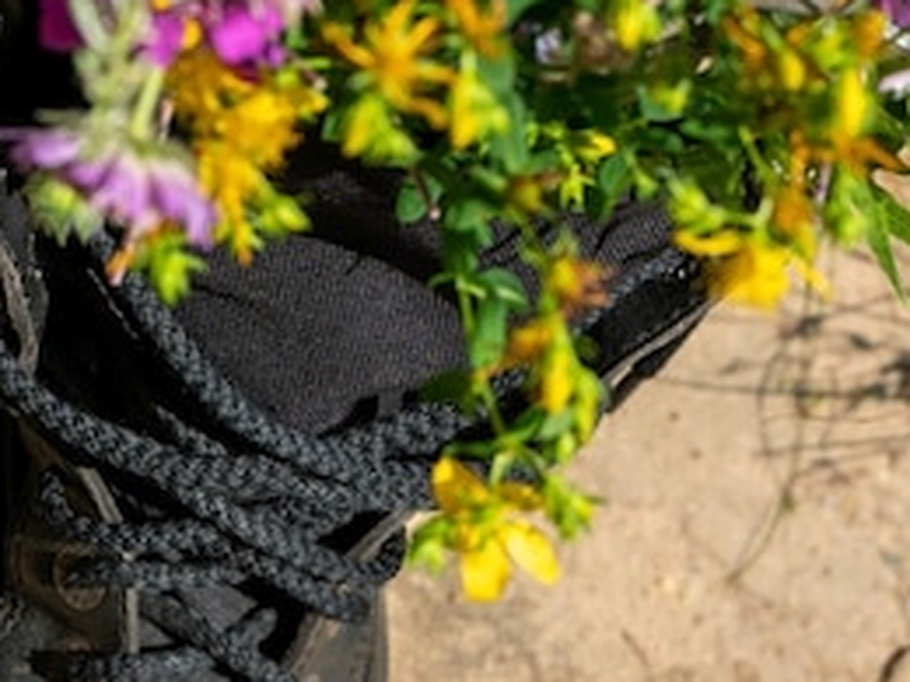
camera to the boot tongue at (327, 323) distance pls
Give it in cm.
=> About 73.2 cm.
